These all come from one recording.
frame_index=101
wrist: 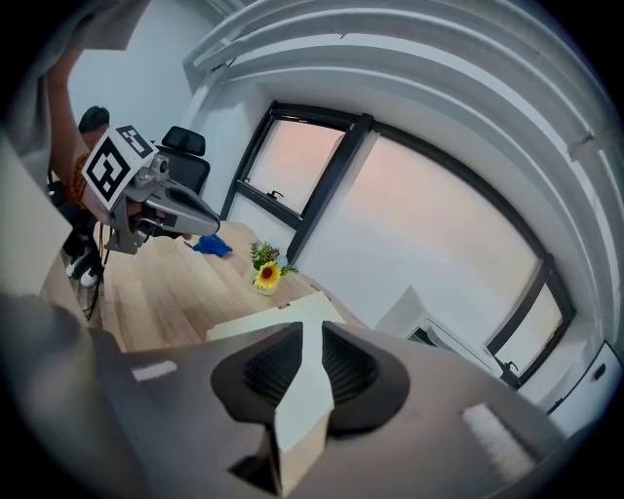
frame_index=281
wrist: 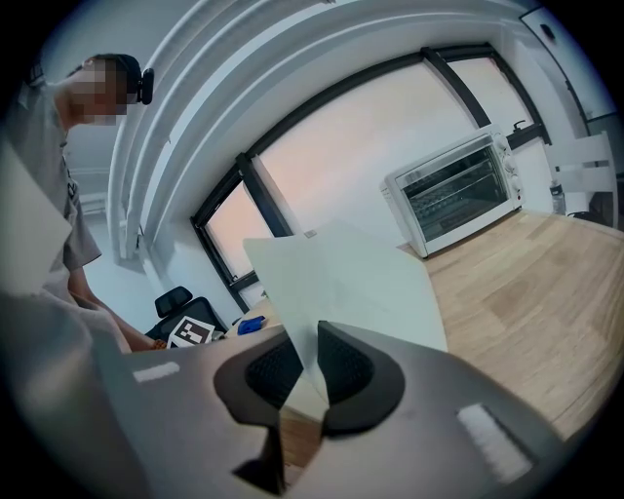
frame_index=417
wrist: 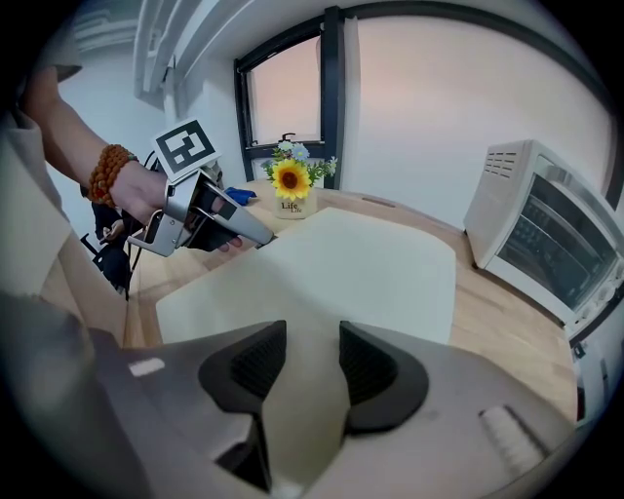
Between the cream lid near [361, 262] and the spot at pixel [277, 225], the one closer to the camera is the cream lid near [361, 262].
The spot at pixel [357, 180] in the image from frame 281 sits 0.884 m from the camera.
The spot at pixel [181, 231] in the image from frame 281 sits 1.181 m from the camera.
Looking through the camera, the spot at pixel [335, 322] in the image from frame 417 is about 0.119 m away.
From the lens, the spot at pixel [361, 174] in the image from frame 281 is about 0.866 m away.
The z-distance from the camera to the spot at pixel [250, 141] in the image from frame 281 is 0.889 m.
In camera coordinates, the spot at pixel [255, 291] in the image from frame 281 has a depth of 1.357 m.
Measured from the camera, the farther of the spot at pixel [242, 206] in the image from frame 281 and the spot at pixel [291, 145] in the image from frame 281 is the spot at pixel [242, 206] in the image from frame 281.
